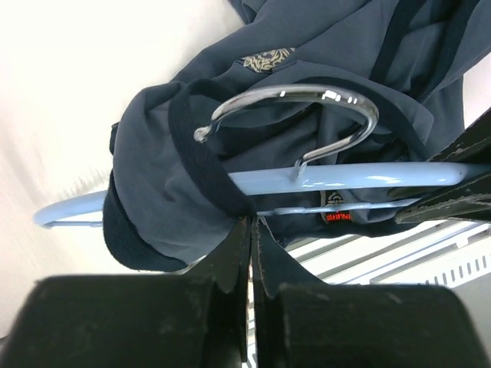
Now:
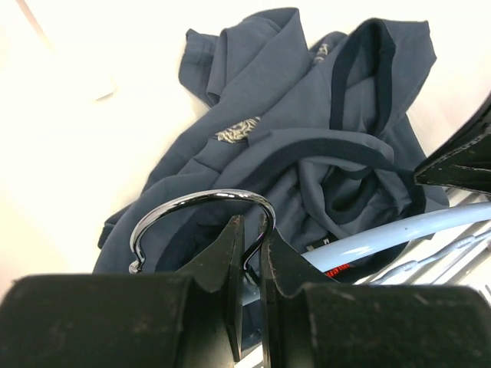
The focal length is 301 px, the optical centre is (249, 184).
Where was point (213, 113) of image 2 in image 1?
[245, 33]
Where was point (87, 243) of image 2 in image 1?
[96, 144]
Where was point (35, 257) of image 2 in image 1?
[45, 147]
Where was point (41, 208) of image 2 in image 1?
[51, 99]
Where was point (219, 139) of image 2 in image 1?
[245, 65]
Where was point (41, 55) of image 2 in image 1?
out of view
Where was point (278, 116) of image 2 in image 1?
[315, 53]
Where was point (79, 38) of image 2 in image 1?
out of view
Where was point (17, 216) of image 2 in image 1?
[27, 103]
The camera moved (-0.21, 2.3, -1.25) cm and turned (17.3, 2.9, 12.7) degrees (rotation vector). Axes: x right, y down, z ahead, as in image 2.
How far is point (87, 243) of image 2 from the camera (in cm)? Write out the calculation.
In image 1: (96, 144)
Lens distortion: small
Without the rotation = (96, 144) rotated by (-17.3, -2.9, -12.7) degrees = (77, 274)
Parallax in y = 274 − 243 = 31 px
Pixels from centre = 274 − 184 = 90 px
Depth = (focal length × move down − pixels from centre × move ahead) / parallax = (301 × 2.3 − 90 × (-1.25)) / 31 = (692.3 − (-112.5)) / 31 = 804.8 / 31 = 26.0 cm
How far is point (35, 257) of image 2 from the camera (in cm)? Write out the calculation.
In image 1: (45, 147)
Lens distortion: small
Without the rotation = (45, 147) rotated by (-17.3, -2.9, -12.7) degrees = (22, 290)
Parallax in y = 290 − 257 = 33 px
Pixels from centre = 290 − 184 = 106 px
Depth = (focal length × move down − pixels from centre × move ahead) / parallax = (301 × 2.3 − 106 × (-1.25)) / 33 = (692.3 − (-132.5)) / 33 = 824.8 / 33 = 25.0 cm
